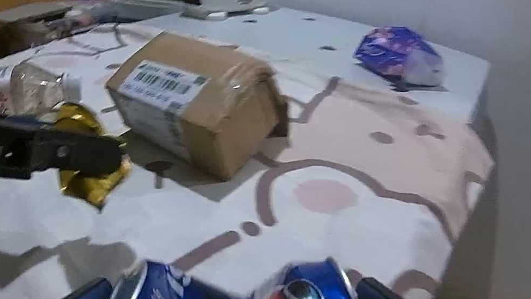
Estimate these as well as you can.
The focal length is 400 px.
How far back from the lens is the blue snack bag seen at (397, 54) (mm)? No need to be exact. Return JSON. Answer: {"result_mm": 527}
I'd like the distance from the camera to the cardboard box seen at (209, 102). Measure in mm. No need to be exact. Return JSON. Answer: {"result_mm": 290}
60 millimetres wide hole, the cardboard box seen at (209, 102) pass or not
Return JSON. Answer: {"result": false}
